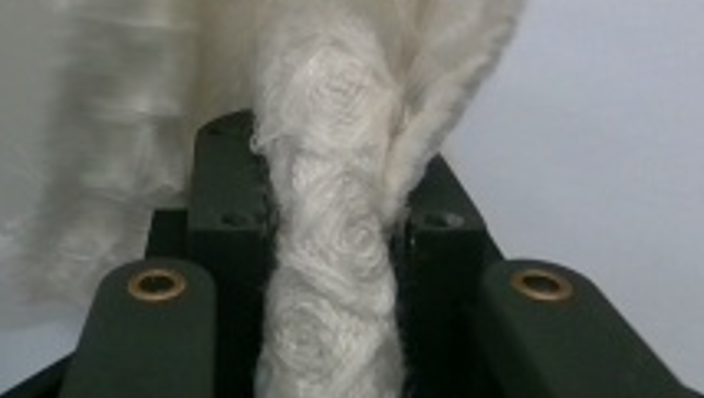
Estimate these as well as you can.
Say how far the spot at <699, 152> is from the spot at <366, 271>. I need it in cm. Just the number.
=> 18.9
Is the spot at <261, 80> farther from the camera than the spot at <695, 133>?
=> no
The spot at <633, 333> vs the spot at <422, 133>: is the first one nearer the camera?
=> yes
